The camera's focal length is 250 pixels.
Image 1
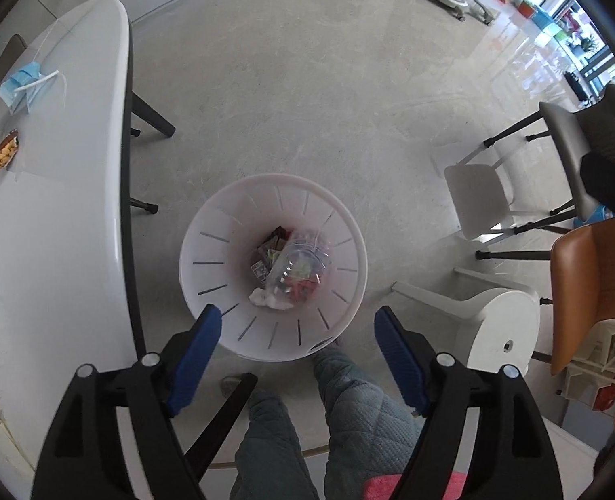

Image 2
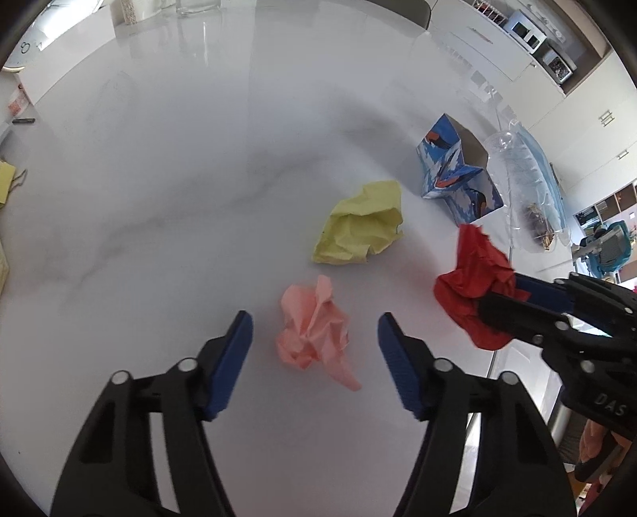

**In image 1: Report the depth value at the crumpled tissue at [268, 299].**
478 millimeters

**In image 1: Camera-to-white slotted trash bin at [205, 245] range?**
364 millimeters

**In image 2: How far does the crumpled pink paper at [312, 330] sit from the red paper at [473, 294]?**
83 millimeters

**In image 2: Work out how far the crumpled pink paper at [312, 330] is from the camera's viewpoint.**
112 millimeters

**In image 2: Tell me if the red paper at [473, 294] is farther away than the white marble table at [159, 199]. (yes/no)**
no

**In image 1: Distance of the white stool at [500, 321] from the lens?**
420 millimeters

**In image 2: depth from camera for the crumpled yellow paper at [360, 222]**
134 millimeters

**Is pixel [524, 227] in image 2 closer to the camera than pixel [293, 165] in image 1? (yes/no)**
yes

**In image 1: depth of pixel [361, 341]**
839 millimeters

